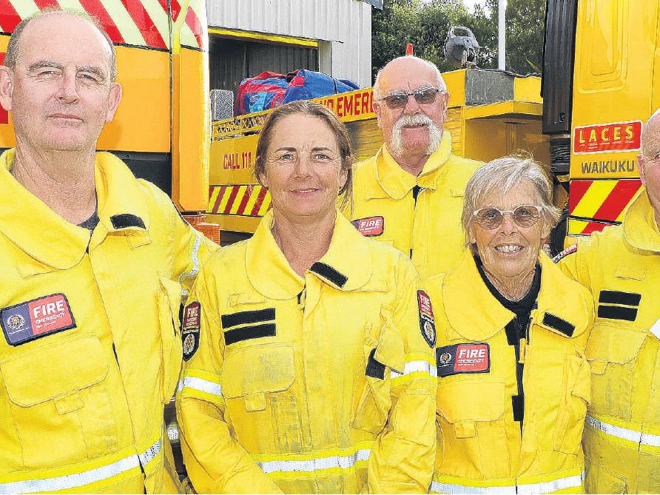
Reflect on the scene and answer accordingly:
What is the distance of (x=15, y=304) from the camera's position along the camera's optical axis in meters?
1.56

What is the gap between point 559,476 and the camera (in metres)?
1.91

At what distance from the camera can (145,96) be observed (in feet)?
9.36

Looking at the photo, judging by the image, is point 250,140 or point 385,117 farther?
point 250,140

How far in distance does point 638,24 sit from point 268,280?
2445mm

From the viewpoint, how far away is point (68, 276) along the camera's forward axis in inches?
64.0

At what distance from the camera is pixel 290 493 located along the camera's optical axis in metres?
1.81

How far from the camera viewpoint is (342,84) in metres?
6.51

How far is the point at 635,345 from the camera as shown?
1932 mm

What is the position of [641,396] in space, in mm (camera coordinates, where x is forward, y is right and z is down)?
(1922, 823, 395)

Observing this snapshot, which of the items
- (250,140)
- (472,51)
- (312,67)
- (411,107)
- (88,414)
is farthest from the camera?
(312,67)

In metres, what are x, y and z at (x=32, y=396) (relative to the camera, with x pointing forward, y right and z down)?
(1.57, -0.60, 0.30)

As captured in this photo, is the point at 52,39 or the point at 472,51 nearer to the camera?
the point at 52,39

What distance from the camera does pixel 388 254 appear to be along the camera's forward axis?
193cm

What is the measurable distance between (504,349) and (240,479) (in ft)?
2.44

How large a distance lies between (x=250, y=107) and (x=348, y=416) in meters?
5.52

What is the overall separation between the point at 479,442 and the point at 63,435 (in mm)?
996

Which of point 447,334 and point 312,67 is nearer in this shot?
point 447,334

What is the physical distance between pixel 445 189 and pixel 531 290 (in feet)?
2.81

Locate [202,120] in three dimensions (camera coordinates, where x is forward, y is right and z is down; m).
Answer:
(2.96, -0.50, -0.50)

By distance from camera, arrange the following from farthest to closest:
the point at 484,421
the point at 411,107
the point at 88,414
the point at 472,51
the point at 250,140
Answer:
the point at 250,140 → the point at 472,51 → the point at 411,107 → the point at 484,421 → the point at 88,414

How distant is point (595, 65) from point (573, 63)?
128mm

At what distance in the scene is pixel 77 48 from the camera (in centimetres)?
166
